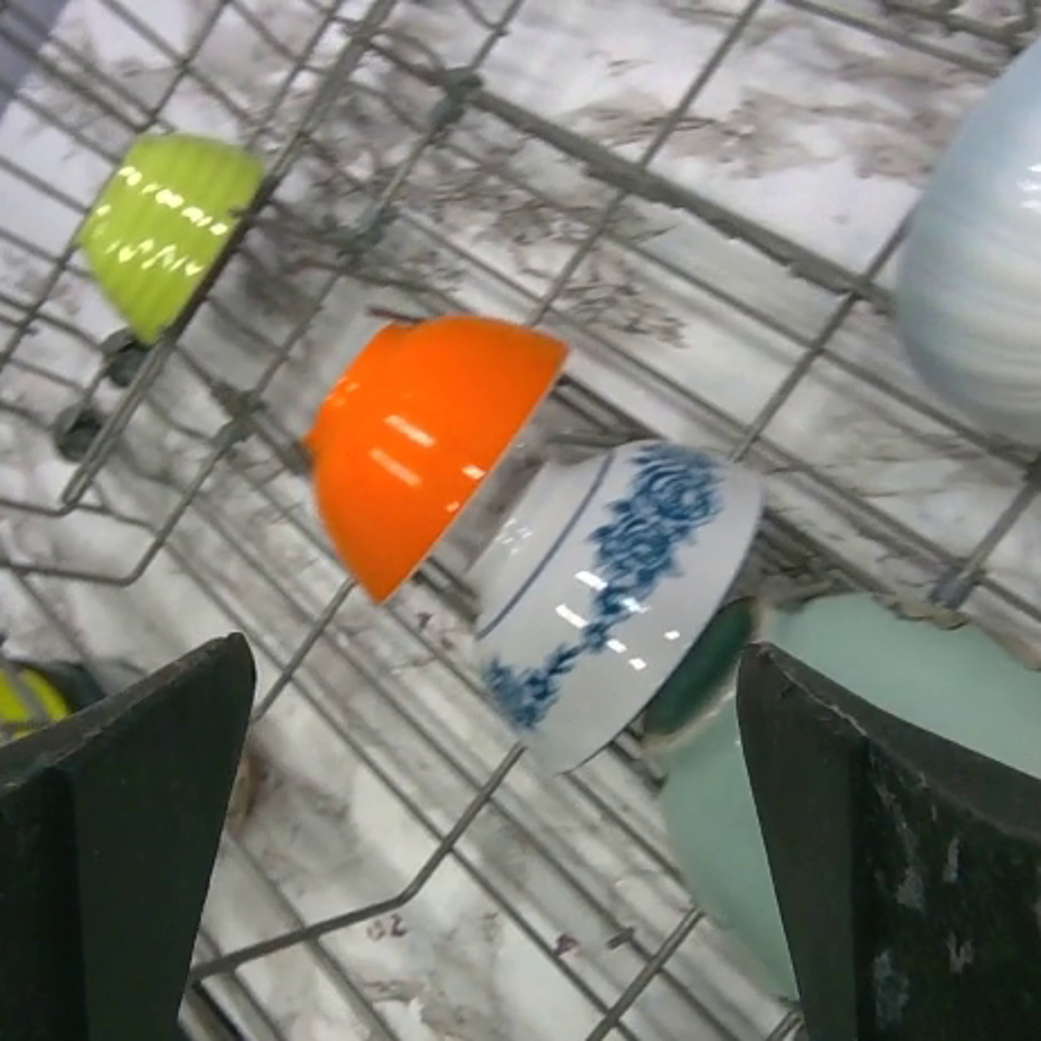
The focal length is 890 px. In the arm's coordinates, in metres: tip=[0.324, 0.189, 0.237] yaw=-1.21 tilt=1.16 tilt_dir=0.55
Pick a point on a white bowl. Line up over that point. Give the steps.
White bowl: at (619, 552)
Going straight down, the gripper lands at: (650, 703)
Error right in the image ≈ -0.005 m
Error up in the image ≈ 0.041 m
Image right, in the arm's axes = (cos(yaw), sin(yaw)) = (cos(-1.21), sin(-1.21)) = (0.353, -0.936)
Image up, in the arm's axes = (-sin(yaw), cos(yaw)) = (0.936, 0.353)
Move = error right × image right + error up × image up = -0.005 × (0.353, -0.936) + 0.041 × (0.936, 0.353) = (0.037, 0.019) m
Target = tip + move = (0.324, 0.189) + (0.037, 0.019) = (0.361, 0.208) m
Length of the move = √(0.037² + 0.019²) = 0.042 m
Lined up to begin with (within 0.02 m)? 0.042 ≥ 0.02, so no
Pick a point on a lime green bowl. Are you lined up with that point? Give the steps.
Lime green bowl: at (159, 226)
Going straight down, the gripper lands at: (650, 703)
Error right in the image ≈ -0.210 m
Error up in the image ≈ 0.214 m
Image right, in the arm's axes = (cos(yaw), sin(yaw)) = (cos(-1.21), sin(-1.21)) = (0.353, -0.936)
Image up, in the arm's axes = (-sin(yaw), cos(yaw)) = (0.936, 0.353)
Move = error right × image right + error up × image up = -0.210 × (0.353, -0.936) + 0.214 × (0.936, 0.353) = (0.126, 0.272) m
Target = tip + move = (0.324, 0.189) + (0.126, 0.272) = (0.450, 0.461) m
Length of the move = √(0.126² + 0.272²) = 0.300 m
Lined up (within 0.02 m)? 0.300 ≥ 0.02, so no
